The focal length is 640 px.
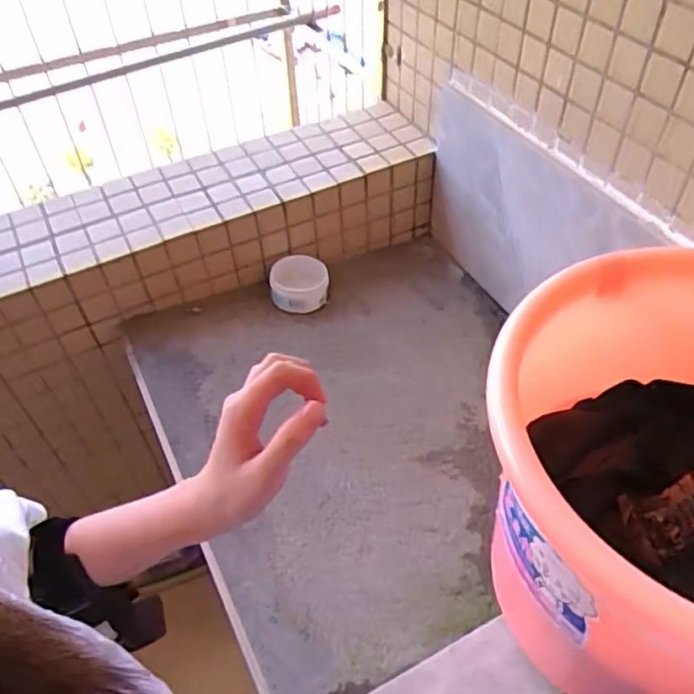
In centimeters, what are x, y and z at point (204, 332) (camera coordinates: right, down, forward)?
(-23.8, -2.5, 106.6)

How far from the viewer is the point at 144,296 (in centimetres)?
104.0

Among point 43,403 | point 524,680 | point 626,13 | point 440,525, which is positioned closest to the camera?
point 524,680

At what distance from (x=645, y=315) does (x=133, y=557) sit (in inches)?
18.96

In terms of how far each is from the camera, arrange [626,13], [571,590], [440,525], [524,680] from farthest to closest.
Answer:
[440,525], [626,13], [524,680], [571,590]

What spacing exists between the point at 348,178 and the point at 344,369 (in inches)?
13.73

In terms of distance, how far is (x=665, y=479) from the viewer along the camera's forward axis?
56.8 cm

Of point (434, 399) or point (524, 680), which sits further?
point (434, 399)

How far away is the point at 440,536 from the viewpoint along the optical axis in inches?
31.87

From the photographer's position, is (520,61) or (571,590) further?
(520,61)

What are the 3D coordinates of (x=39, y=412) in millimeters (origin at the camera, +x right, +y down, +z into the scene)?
(-526, 112, 1092)

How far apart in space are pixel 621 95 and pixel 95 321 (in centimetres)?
82.0

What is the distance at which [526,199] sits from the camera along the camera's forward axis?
0.985m

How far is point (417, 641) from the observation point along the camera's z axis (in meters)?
0.712

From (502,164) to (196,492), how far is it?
0.793m

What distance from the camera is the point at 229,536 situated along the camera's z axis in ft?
2.567

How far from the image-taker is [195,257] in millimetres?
1050

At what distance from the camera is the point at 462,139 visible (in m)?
1.082

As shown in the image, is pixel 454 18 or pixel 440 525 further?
pixel 454 18

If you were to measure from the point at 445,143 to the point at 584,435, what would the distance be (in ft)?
2.234

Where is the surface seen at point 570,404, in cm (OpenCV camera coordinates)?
(22.7, 5.9, 65.0)

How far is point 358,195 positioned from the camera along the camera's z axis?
1.136 m
